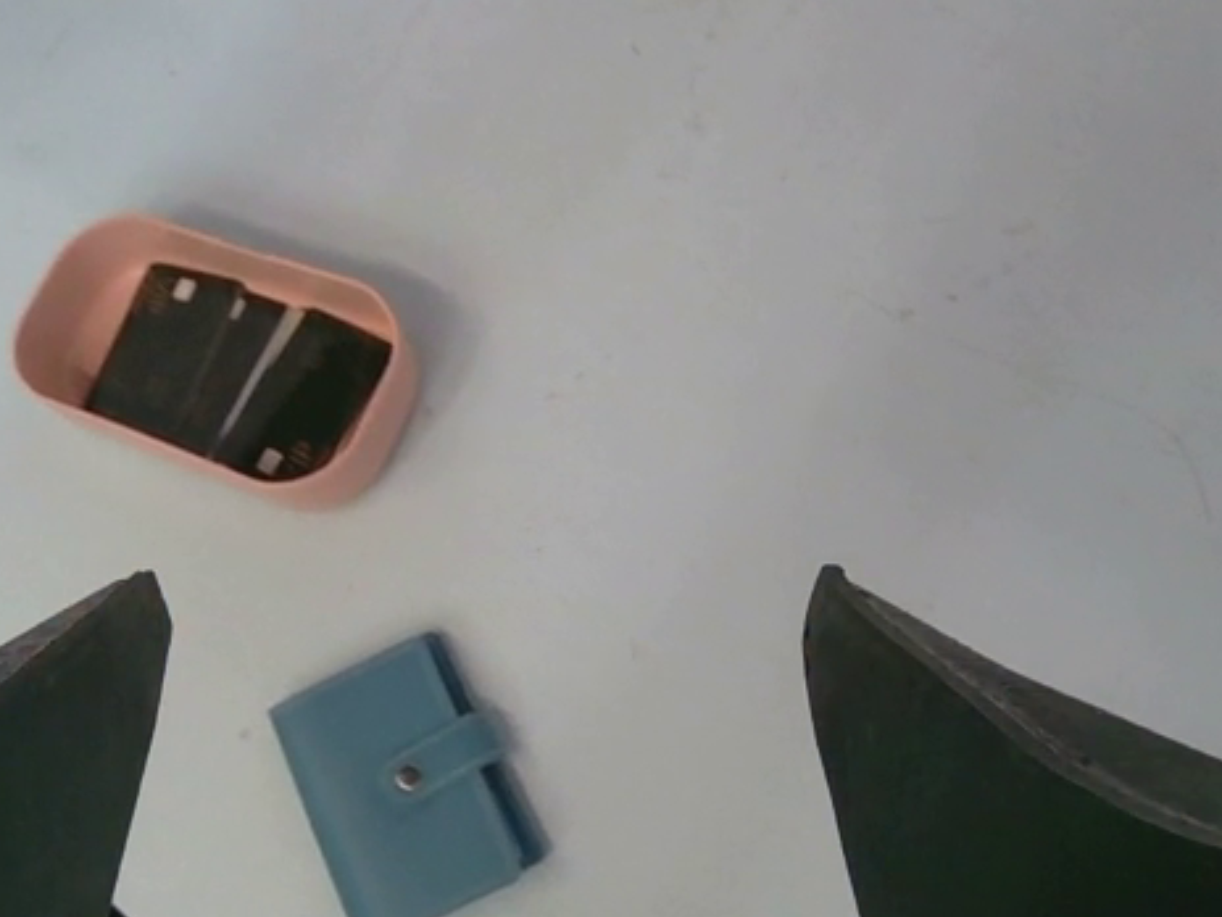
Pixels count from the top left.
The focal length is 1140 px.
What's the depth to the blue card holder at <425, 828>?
435 millimetres.
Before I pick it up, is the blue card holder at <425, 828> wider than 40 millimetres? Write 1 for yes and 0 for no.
1
